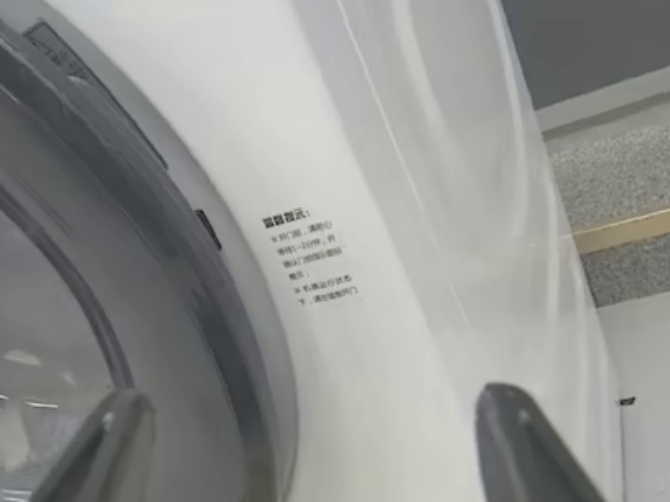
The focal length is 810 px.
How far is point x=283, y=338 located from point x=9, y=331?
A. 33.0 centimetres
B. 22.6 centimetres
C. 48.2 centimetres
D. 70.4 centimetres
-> B
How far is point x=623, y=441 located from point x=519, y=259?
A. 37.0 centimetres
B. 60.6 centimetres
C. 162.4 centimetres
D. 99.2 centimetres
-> A
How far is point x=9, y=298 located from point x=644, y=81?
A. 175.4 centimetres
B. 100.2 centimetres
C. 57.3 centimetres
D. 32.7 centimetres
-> B
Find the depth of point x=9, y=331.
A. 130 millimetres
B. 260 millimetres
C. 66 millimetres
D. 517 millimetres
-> D
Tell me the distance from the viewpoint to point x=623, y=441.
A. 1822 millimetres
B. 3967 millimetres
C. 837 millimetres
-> C
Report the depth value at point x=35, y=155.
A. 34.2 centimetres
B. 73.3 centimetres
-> A
